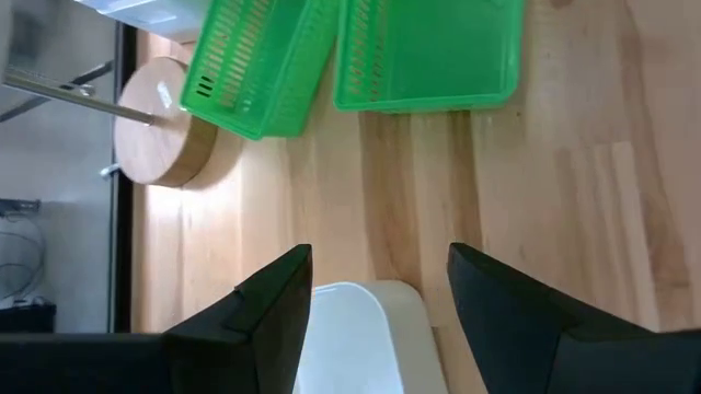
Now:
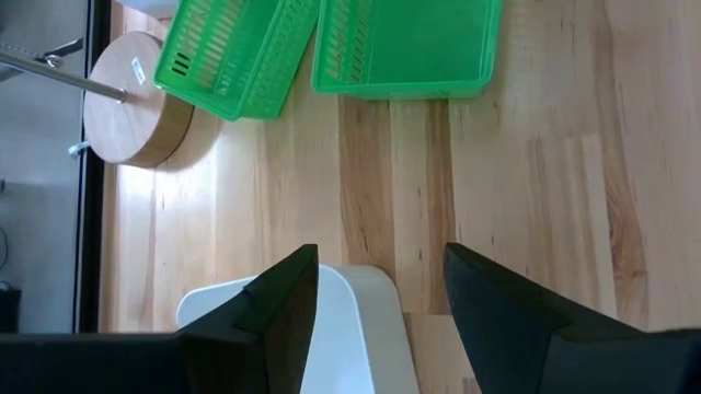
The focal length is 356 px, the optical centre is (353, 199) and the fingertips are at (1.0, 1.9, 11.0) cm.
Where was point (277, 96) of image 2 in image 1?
[298, 114]
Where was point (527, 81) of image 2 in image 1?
[551, 90]
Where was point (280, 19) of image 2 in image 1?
[300, 39]
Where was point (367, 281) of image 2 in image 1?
[394, 296]
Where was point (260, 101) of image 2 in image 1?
[282, 119]
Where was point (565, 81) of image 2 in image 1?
[591, 89]
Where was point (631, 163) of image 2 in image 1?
[666, 170]
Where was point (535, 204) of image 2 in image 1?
[565, 215]
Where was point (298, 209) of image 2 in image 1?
[322, 225]
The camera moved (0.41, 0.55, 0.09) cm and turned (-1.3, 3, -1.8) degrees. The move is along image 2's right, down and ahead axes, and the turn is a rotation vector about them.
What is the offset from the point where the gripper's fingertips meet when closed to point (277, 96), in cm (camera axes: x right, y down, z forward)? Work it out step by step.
Same point in image 1: (298, 114)
Lens distortion: small
Without the rotation = (298, 114) rotated by (1.3, -3, 1.8) degrees = (281, 103)
Disparity in y = 103 − 96 = 7 px, too small to triangulate
Depth by eye ≈ 30.2 cm
Right of the camera = (x − centre x) × depth / focal length = (277 − 353) × 30.2 / 356 = -6.4 cm
Down from the camera = (y − centre y) × depth / focal length = (96 − 199) × 30.2 / 356 = -8.7 cm
From the fingertips = (right, down, depth) − fingertips = (-6.4, -8.7, 30.2) − (1.0, 1.9, 11.0) = (-7.4, -10.6, 19.2) cm
Between the fingers? no
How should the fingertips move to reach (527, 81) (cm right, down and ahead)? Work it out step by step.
Same point in image 1: (551, 90)
Lens distortion: small
Without the rotation = (551, 90) rotated by (1.3, -3, 1.8) degrees = (532, 90)
Disparity in y = 90 − 81 = 9 px, too small to triangulate
Depth by eye ≈ 23.4 cm
Right of the camera ≈ 11.6 cm
Down from the camera ≈ -7.9 cm
From the fingertips = (right, down, depth) − fingertips = (11.6, -7.9, 23.4) − (1.0, 1.9, 11.0) = (10.6, -9.8, 12.4) cm
Between the fingers? no
